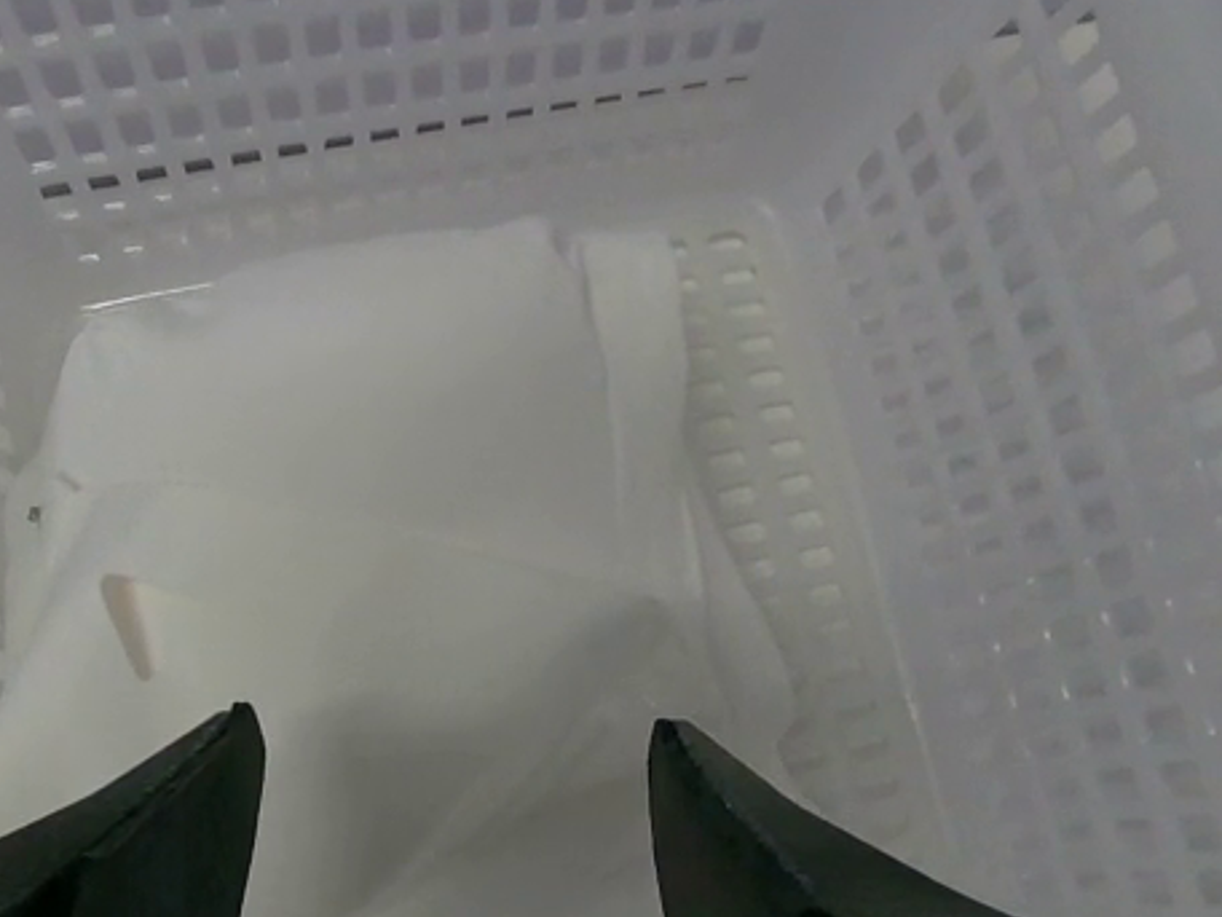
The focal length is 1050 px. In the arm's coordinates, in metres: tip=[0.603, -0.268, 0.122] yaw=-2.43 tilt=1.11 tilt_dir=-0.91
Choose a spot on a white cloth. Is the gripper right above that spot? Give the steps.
White cloth: pixel (365, 492)
Going straight down, the gripper lands at: (442, 758)
Gap right in the image ≈ -0.015 m
Gap up in the image ≈ 0.047 m
Image right, in the arm's axes = (cos(yaw), sin(yaw)) = (cos(-2.43), sin(-2.43)) = (-0.757, -0.653)
Image up, in the arm's axes = (-sin(yaw), cos(yaw)) = (0.653, -0.757)
Move = gap right × image right + gap up × image up = -0.015 × (-0.757, -0.653) + 0.047 × (0.653, -0.757) = (0.042, -0.026) m
New position = tip + move = (0.603, -0.268) + (0.042, -0.026) = (0.645, -0.294) m
Length of the move = √(0.042² + (-0.026)²) = 0.049 m
Lined up (within 0.02 m)? 0.049 ≥ 0.02, so no
